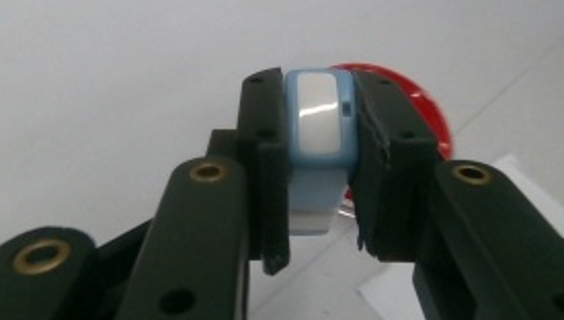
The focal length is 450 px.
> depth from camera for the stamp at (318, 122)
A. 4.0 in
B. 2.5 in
A
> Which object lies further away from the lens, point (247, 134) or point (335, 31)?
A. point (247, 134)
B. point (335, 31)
B
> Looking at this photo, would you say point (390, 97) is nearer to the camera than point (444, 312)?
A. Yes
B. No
B
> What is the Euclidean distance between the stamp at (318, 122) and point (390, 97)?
0.7 in
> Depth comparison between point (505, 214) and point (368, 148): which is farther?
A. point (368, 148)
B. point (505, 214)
A
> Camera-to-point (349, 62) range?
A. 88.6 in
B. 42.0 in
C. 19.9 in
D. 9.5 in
D
